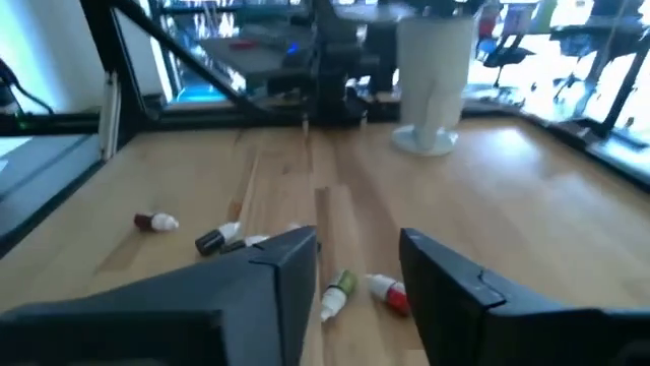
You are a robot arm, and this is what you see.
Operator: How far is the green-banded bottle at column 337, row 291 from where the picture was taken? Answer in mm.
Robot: Around 268mm.
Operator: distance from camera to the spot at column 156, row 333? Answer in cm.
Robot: Roughly 3.5cm from the viewpoint.
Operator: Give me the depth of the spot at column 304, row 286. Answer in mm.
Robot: Maybe 81mm.
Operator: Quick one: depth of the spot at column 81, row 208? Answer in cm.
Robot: About 39.7cm.
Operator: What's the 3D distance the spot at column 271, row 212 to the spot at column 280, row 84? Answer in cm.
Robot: Roughly 42.9cm in a straight line.
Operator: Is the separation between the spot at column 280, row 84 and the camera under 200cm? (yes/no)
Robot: yes
